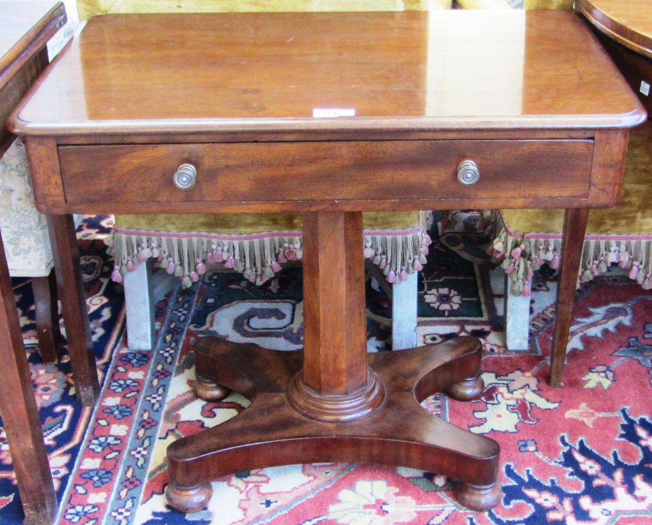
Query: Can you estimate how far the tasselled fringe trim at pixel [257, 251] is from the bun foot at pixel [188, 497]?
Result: Somewhere around 1.6 ft.
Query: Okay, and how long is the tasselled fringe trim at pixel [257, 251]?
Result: That's around 1.9 ft.
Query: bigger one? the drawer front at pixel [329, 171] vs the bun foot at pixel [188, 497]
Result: It'd be the drawer front.
